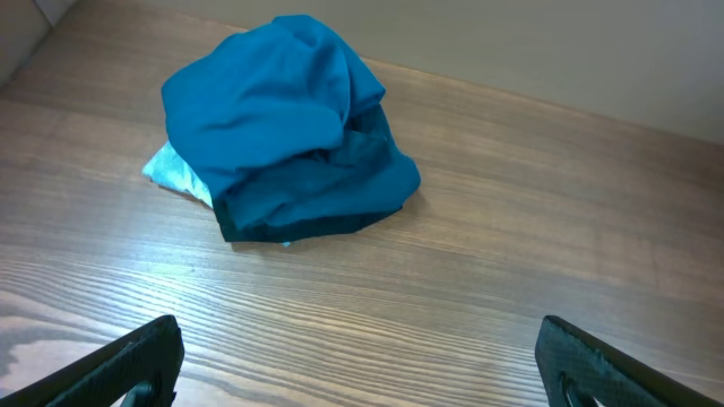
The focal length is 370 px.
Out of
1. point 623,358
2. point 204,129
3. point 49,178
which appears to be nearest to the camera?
point 623,358

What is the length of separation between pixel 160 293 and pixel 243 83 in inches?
11.34

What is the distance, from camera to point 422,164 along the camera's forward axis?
2.084 feet

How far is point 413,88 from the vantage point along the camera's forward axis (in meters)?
0.712

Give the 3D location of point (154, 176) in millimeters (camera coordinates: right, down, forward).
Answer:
(-297, -40, 521)

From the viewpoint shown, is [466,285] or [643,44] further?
[643,44]

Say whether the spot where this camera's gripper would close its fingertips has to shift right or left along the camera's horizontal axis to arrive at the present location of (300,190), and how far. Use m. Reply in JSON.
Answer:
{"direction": "left", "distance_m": 0.076}

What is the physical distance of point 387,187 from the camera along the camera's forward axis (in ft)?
1.698

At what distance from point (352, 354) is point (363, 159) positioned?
10.05 inches

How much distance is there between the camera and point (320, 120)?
0.436 meters

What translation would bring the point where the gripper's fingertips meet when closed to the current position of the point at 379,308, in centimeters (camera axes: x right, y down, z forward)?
(2.5, 11.1, 41.8)

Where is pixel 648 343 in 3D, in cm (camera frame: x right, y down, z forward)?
(44.2, 21.4, 56.1)

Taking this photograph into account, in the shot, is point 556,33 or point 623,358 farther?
point 556,33

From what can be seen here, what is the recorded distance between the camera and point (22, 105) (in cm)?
55.7

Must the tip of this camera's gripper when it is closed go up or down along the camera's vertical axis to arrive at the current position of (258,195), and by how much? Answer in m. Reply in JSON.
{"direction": "up", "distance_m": 0.046}

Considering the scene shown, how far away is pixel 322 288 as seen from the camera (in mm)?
510

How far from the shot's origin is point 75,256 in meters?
0.474

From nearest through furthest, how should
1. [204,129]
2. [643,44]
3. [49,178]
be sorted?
[204,129], [49,178], [643,44]

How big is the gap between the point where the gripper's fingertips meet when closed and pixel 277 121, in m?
0.367

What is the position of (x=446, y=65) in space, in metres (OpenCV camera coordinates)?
(0.164, -0.274, 0.719)

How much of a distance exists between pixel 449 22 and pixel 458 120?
0.172 meters

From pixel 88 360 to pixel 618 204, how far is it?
80.2 cm

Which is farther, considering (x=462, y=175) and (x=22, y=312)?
(x=462, y=175)

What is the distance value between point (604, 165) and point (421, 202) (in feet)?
1.313

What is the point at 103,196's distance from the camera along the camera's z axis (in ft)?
1.691

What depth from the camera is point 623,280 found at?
0.603 meters
